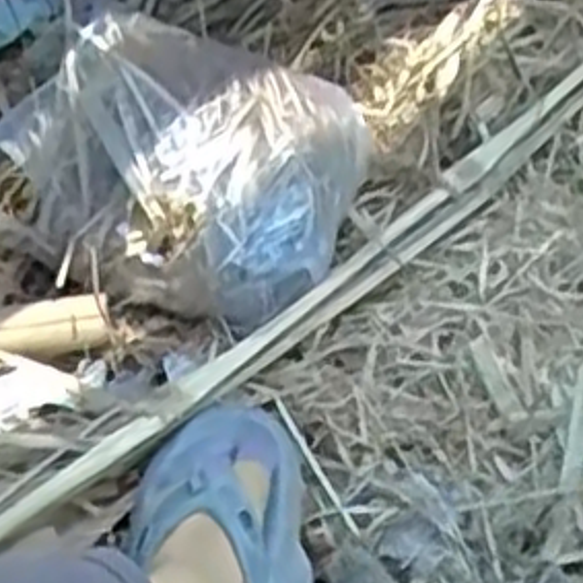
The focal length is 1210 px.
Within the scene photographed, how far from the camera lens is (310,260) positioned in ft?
3.192

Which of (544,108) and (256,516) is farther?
(544,108)

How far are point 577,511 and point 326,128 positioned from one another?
14.65 inches

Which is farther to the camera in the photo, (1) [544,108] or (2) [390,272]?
(1) [544,108]

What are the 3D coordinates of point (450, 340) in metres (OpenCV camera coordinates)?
(0.125, 0.040, 0.978)

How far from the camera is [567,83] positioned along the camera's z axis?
1187 mm

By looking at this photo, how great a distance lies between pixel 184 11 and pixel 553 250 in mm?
565

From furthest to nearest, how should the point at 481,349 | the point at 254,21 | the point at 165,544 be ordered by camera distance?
the point at 254,21, the point at 481,349, the point at 165,544

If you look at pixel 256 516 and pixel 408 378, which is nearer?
pixel 256 516

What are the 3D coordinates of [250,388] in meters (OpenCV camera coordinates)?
(-0.032, 0.074, 0.933)

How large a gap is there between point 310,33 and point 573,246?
38.8 cm

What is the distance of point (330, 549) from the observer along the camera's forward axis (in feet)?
2.834

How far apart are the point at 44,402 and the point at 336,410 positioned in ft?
0.752

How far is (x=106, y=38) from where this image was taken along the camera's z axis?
96.7 centimetres

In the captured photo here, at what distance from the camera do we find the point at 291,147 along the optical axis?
38.54 inches

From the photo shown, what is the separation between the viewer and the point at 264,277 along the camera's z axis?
96.9cm

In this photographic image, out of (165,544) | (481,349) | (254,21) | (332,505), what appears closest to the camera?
(165,544)

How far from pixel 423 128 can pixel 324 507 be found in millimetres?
446

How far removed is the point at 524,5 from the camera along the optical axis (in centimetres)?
123.8

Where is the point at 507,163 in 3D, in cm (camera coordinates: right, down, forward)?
(19.3, -11.5, 112.0)

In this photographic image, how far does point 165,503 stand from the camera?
2.695 ft

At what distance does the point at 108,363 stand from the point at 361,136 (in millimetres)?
300

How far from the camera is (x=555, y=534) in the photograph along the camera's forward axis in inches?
34.33
